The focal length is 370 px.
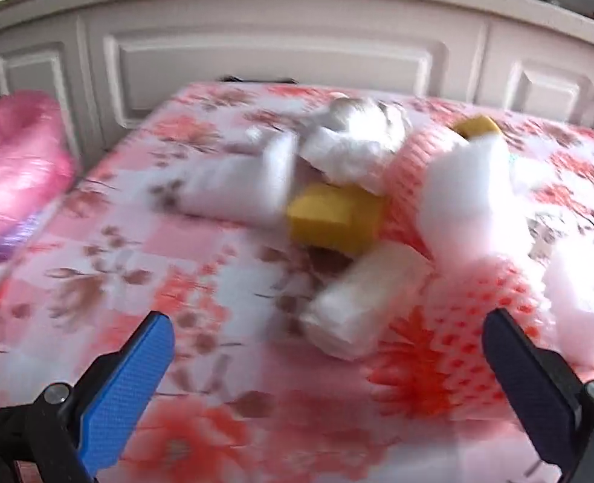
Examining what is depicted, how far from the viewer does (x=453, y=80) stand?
53.5 centimetres

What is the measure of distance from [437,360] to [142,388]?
4.98 inches

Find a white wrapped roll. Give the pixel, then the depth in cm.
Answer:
[366, 301], 20.6 cm

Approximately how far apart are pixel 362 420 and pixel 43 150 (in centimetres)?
33.2

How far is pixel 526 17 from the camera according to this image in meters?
0.41

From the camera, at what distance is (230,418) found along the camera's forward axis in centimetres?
17.9

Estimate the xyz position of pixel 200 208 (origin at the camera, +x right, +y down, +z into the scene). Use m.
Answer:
(-0.078, -0.026, 0.292)

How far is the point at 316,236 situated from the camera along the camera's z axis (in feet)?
0.85

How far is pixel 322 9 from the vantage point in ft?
1.61

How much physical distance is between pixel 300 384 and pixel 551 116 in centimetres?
64.2

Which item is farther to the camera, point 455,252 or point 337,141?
point 337,141

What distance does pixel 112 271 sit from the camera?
254 millimetres

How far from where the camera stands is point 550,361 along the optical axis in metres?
0.08

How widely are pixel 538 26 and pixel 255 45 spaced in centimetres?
47.4

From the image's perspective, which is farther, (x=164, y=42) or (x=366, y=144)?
(x=164, y=42)

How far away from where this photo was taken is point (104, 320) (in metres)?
0.22

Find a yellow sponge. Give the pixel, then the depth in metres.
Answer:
(330,217), 0.251 metres

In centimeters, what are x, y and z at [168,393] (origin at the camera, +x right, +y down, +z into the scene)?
(-7.3, 8.5, 18.8)

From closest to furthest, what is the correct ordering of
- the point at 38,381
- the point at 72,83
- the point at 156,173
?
the point at 38,381, the point at 156,173, the point at 72,83
